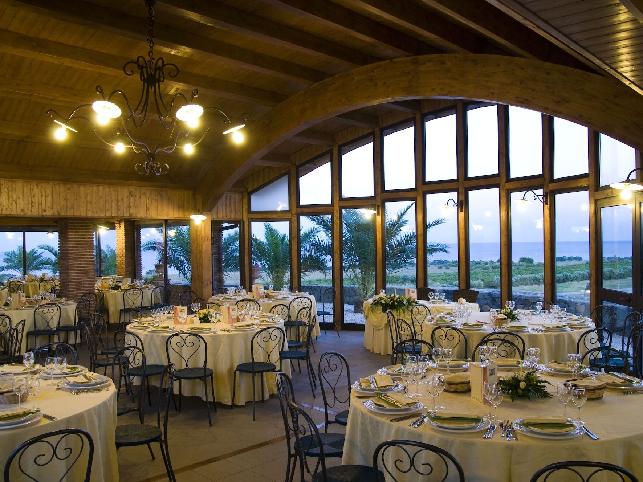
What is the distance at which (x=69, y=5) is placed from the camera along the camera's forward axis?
18.2 feet

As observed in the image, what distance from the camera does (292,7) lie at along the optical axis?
545 cm

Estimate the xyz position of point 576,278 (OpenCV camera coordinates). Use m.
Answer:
(4.08, 0.60, 8.29)

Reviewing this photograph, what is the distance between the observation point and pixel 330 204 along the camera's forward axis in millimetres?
11598

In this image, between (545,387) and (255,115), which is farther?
(255,115)

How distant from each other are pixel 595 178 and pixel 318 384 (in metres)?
5.04

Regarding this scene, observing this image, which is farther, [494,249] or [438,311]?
[494,249]

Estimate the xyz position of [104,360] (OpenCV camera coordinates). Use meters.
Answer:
(-2.87, 1.58, 6.78)

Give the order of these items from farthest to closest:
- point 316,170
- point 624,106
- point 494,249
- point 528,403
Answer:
point 316,170, point 494,249, point 624,106, point 528,403

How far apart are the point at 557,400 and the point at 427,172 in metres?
7.55

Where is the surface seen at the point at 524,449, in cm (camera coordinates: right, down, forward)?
(103, 106, 264)

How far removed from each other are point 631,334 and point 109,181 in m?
9.46

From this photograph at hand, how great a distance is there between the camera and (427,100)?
1036 centimetres

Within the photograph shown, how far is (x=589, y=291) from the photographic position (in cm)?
796

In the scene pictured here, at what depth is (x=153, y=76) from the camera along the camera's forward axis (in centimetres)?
530

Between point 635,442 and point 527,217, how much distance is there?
6.84 meters

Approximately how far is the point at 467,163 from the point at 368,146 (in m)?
2.28

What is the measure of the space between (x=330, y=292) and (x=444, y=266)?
266 cm

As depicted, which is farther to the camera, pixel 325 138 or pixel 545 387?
pixel 325 138

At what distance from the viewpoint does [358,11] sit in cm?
623

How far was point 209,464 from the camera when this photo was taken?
447 cm

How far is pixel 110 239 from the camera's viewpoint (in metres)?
15.2

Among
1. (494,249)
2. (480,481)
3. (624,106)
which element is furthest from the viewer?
(494,249)
